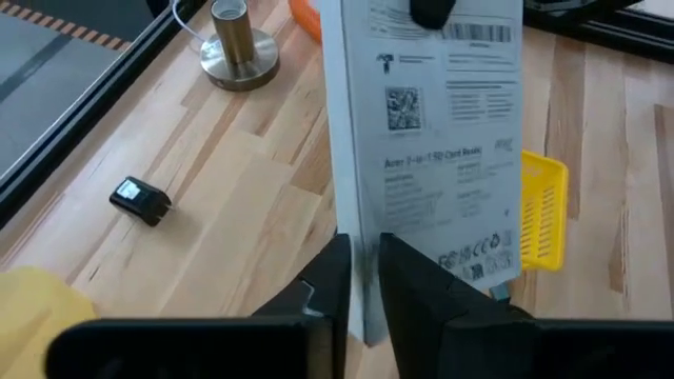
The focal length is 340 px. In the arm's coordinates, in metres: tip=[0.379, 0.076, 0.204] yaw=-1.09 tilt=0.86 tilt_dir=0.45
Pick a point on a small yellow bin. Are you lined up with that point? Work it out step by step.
Small yellow bin: at (543, 170)
Where the gripper would land, going straight down: (370, 252)
Offset right in the picture ≈ 0.202 m
Offset up in the picture ≈ 0.150 m
Picture right, in the arm's axes = (cos(yaw), sin(yaw)) = (cos(-1.09), sin(-1.09)) = (0.462, -0.887)
Picture up, in the arm's axes = (-sin(yaw), cos(yaw)) = (0.887, 0.462)
Move = offset right × picture right + offset up × picture up = 0.202 × (0.462, -0.887) + 0.150 × (0.887, 0.462) = (0.226, -0.110) m
New position = tip + move = (0.379, 0.076) + (0.226, -0.110) = (0.605, -0.034) m
Length of the move = √(0.226² + (-0.110)²) = 0.251 m
Lined up (within 0.02 m)? 0.251 ≥ 0.02, so no
